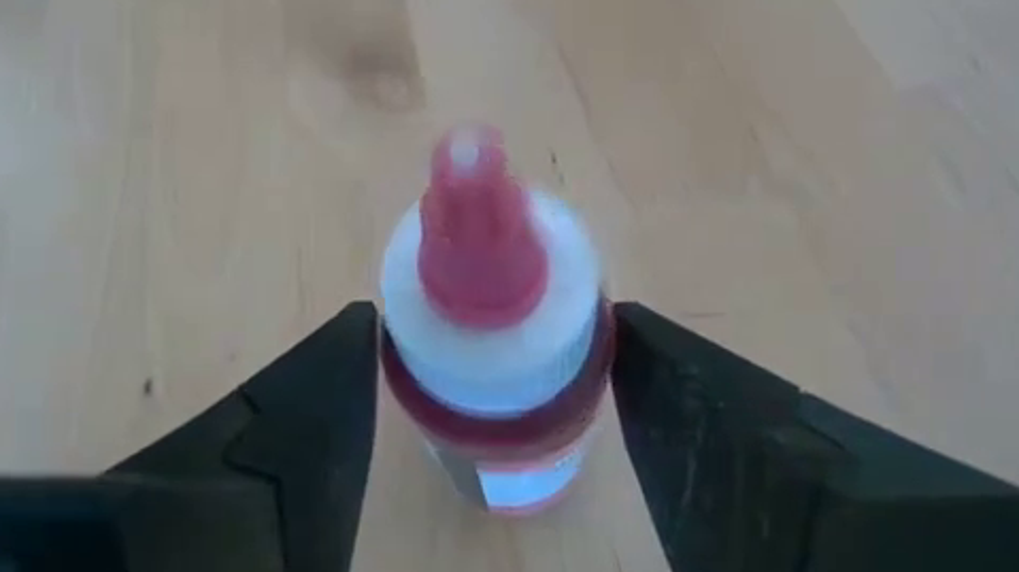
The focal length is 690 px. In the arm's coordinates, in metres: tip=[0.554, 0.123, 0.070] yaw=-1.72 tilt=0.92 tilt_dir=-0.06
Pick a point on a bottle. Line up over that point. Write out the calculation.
Bottle: at (496, 326)
Where the gripper would land: (483, 335)
Error right in the picture ≈ 0.001 m
Error up in the picture ≈ -0.008 m
Picture right, in the arm's axes = (cos(yaw), sin(yaw)) = (cos(-1.72), sin(-1.72)) = (-0.149, -0.989)
Picture up, in the arm's axes = (-sin(yaw), cos(yaw)) = (0.989, -0.149)
Move = error right * picture right + error up * picture up = 0.001 * (-0.149, -0.989) + (-0.008) * (0.989, -0.149) = (-0.008, 0.000) m
Target = tip + move = (0.554, 0.123) + (-0.008, 0.000) = (0.546, 0.123) m
Distance to move = sqrt((-0.008)^2 + 0.000^2) = 0.008 m
Lined up to begin with (within 0.02 m)? 0.008 < 0.02, so yes
